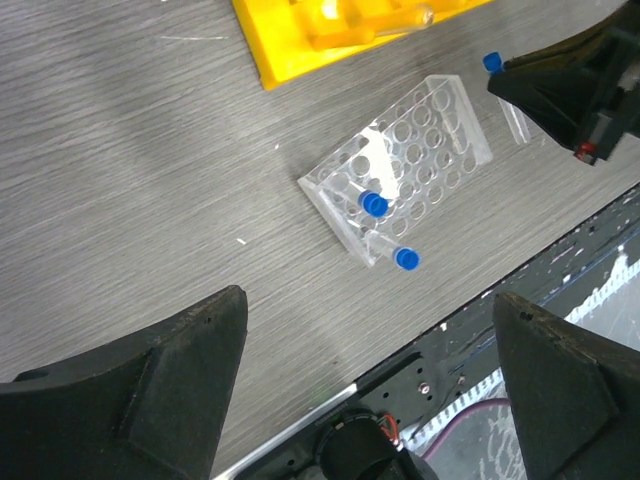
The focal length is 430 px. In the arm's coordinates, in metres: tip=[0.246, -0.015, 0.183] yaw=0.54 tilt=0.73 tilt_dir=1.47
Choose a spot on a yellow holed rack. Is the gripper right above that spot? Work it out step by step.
Yellow holed rack: pixel (303, 34)
Going straight down, the gripper lands at: (252, 200)
Offset right in the image ≈ 0.035 m
Offset up in the image ≈ 0.104 m
Image right, in the arm's axes = (cos(yaw), sin(yaw)) = (cos(0.54), sin(0.54)) = (0.858, 0.514)
Image up, in the arm's axes = (-sin(yaw), cos(yaw)) = (-0.514, 0.858)
Move = offset right × image right + offset up × image up = 0.035 × (0.858, 0.514) + 0.104 × (-0.514, 0.858) = (-0.023, 0.107) m
New position = tip + move = (0.246, -0.015) + (-0.023, 0.107) = (0.223, 0.092) m
Length of the move = √((-0.023)² + 0.107²) = 0.109 m
Lined up (within 0.02 m)? 0.109 ≥ 0.02, so no
